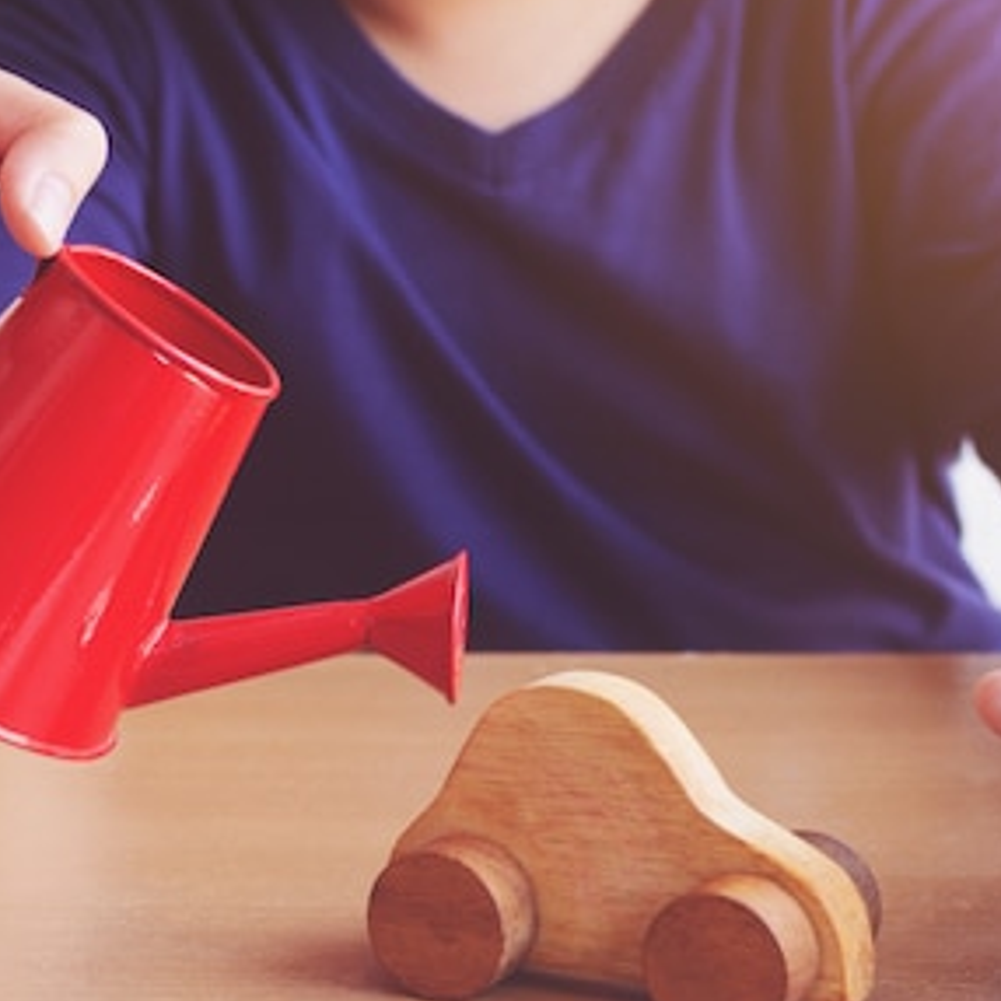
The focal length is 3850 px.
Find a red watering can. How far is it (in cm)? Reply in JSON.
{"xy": [78, 523], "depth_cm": 68.0}
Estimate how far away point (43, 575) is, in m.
0.682
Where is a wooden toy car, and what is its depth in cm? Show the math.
Position in the image: (621, 873)
Edge pixels: (414, 820), (873, 939)
Size in pixels = sqrt((873 - 414)^2 + (939 - 820)^2) = 474 px
Actual size ≈ 8.6 cm
Depth = focal length * actual size / size in pixels = 3850 * 8.6 / 474 = 69.9 cm
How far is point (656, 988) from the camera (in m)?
0.686
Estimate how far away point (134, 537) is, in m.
0.686
